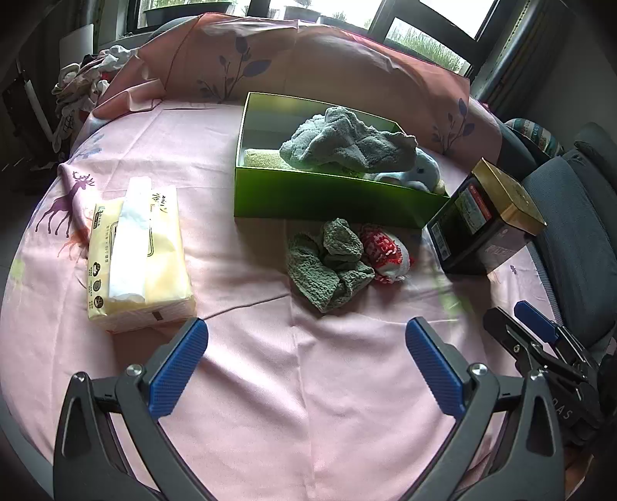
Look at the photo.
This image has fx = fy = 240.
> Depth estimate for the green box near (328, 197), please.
roughly 25 cm
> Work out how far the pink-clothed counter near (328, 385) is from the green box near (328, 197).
roughly 19 cm
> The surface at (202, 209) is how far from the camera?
roughly 25 cm
